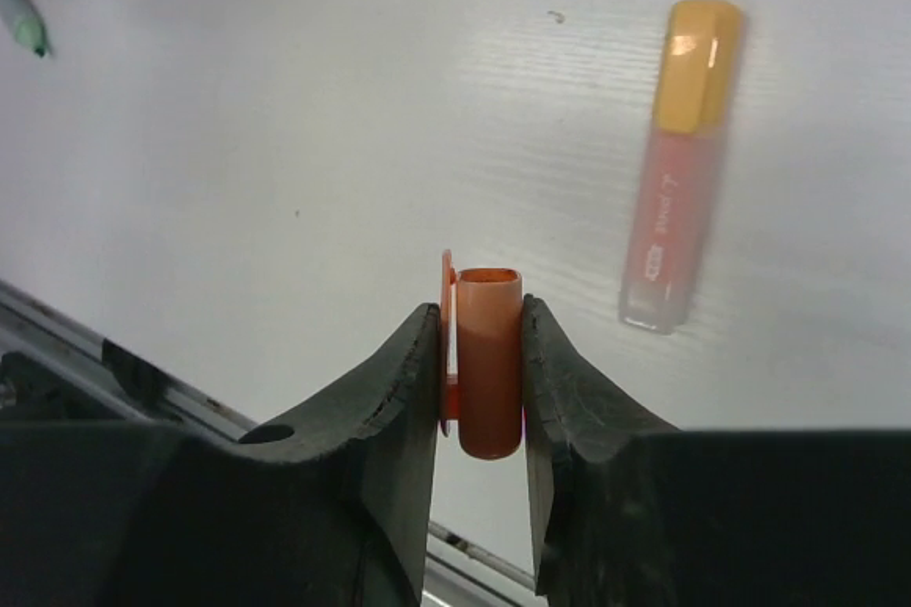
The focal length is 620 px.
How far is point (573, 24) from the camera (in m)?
0.236
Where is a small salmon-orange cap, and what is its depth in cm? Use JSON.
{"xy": [488, 364], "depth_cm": 13.0}
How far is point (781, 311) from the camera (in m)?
0.212
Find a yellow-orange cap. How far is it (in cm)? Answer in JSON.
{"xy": [695, 68], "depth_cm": 19.9}
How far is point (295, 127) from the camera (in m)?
0.320
